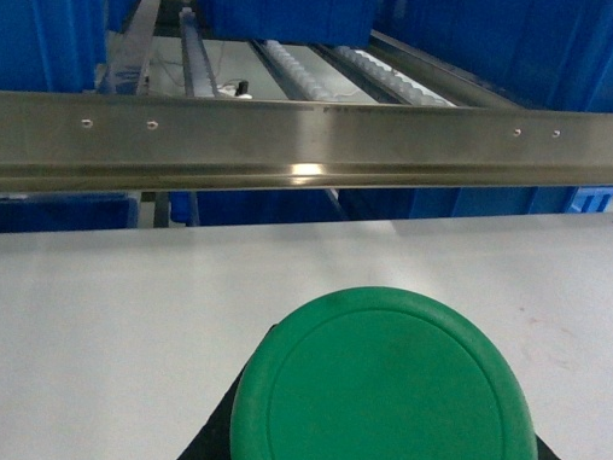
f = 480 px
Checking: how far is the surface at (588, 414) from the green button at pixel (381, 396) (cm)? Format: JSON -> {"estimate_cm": 48.1}
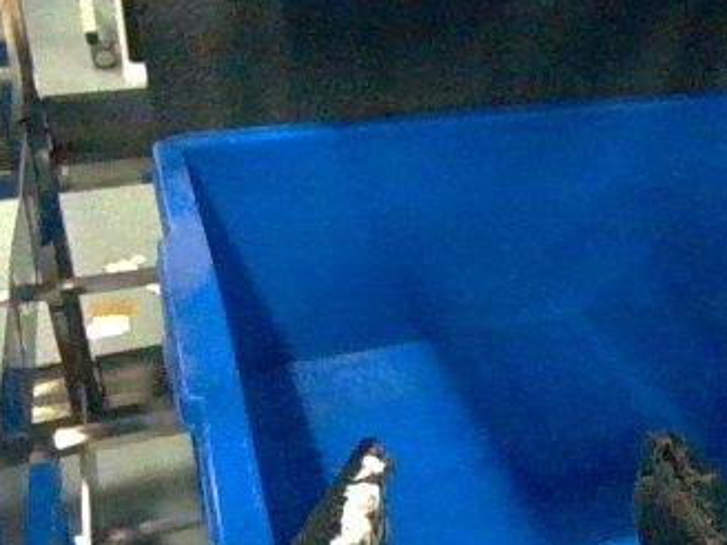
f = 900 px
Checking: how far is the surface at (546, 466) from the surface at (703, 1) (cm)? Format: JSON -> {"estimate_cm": 31.9}
